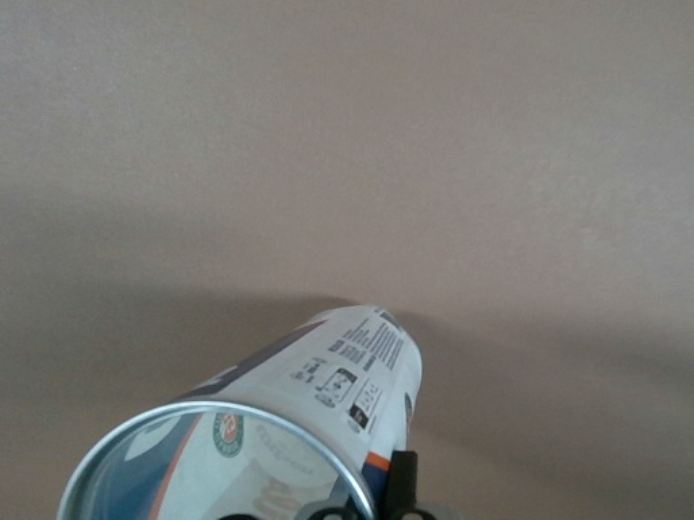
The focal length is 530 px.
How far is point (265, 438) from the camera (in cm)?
20.0
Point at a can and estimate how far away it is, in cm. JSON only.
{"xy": [299, 427], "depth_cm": 12.4}
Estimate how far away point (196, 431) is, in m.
0.180
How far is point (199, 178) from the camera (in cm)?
32.0
